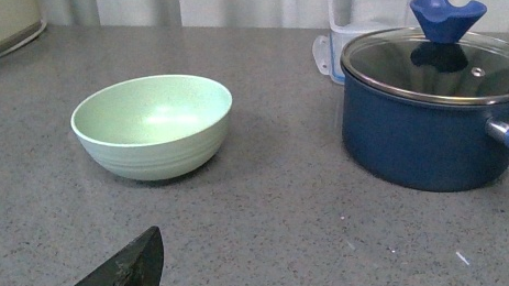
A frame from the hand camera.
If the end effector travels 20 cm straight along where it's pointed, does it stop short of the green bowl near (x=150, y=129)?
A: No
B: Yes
B
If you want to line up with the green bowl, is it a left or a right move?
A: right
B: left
B
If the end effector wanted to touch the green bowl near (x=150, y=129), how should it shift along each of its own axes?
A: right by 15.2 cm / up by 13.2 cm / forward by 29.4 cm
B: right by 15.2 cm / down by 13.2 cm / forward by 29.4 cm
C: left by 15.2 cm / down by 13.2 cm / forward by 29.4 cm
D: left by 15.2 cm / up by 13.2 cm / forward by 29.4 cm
C
